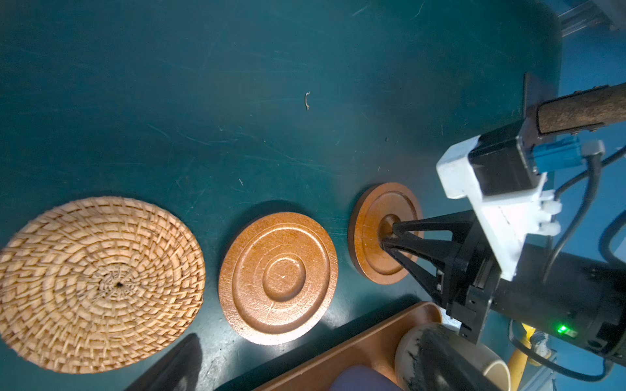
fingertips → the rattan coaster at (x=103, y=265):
14 cm
